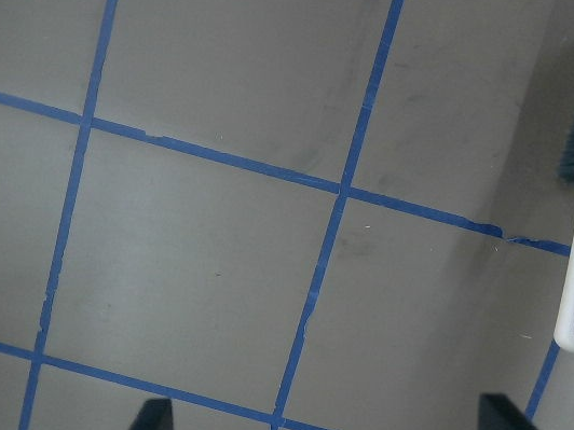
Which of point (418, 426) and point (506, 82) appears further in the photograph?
point (418, 426)

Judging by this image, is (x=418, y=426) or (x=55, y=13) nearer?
(x=55, y=13)

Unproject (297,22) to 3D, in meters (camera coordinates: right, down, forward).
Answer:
(0.009, -0.171, 0.445)

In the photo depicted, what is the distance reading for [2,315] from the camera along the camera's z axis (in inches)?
19.34

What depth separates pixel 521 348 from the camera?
0.478 m

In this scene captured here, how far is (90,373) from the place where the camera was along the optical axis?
0.496 metres

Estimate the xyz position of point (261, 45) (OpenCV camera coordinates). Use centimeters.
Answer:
(-2.3, -15.2, 44.9)

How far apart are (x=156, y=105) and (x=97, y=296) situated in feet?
0.636

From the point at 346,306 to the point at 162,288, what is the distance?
17.9 centimetres

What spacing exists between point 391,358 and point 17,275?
1.222 feet

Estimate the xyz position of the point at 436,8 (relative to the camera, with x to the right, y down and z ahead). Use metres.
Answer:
(0.131, -0.182, 0.439)

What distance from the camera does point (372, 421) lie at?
1.619 ft

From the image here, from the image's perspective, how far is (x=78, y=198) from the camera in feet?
1.552

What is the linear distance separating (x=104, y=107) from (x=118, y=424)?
314 mm

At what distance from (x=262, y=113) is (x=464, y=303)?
0.262 metres

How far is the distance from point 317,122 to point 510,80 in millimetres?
176

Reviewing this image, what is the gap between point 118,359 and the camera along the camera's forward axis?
493 millimetres

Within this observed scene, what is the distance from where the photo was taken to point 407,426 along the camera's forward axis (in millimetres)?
493

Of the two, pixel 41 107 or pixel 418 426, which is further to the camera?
pixel 418 426

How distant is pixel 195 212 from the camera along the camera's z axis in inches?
18.55

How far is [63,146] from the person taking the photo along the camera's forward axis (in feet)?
1.531
